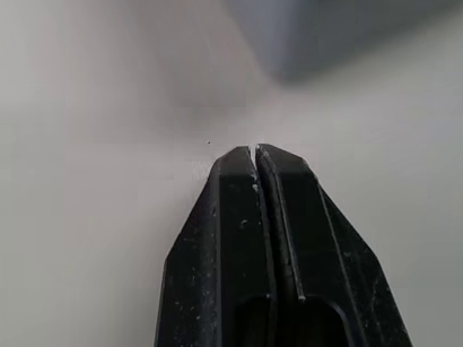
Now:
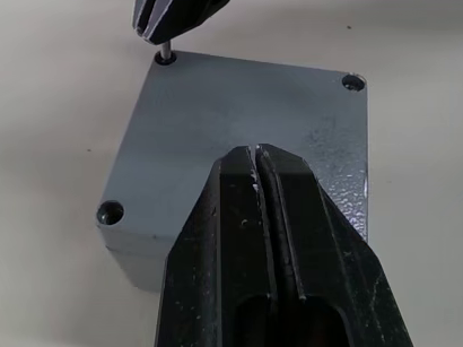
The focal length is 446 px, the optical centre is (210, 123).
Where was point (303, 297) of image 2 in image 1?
on the gripper
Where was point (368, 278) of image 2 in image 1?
on the gripper
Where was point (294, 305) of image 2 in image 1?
on the gripper
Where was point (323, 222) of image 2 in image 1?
on the gripper
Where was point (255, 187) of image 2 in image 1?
on the gripper
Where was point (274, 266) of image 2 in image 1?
on the gripper
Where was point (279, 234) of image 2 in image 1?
on the gripper
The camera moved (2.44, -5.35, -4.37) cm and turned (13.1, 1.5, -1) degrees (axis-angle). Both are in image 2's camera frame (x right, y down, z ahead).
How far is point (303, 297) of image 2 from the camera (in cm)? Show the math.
Same point in image 1: it moves with the camera, so can't triangulate
Depth: about 5.7 cm
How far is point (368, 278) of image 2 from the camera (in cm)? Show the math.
Same point in image 1: it moves with the camera, so can't triangulate
Depth: about 6.1 cm
